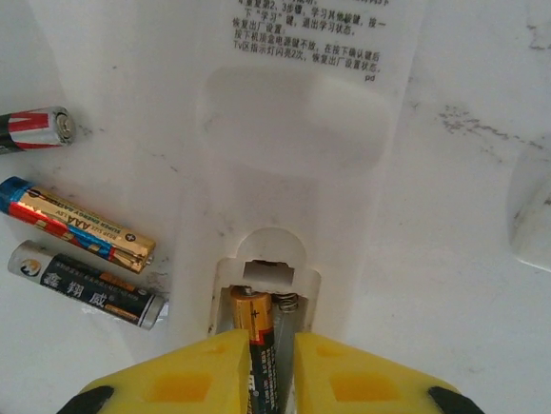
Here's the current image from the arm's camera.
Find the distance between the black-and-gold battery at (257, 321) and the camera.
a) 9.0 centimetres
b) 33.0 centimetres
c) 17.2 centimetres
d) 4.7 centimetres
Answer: a) 9.0 centimetres
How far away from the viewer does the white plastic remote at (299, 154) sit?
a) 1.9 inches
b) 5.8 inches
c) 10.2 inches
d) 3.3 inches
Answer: d) 3.3 inches
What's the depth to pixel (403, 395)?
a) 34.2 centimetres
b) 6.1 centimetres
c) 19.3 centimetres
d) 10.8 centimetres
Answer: b) 6.1 centimetres
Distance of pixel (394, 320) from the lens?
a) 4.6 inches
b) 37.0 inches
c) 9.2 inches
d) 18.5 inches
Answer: a) 4.6 inches
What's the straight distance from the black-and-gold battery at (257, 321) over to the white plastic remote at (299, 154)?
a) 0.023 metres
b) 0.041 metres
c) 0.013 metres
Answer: b) 0.041 metres
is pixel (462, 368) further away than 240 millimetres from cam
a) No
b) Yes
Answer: a) No
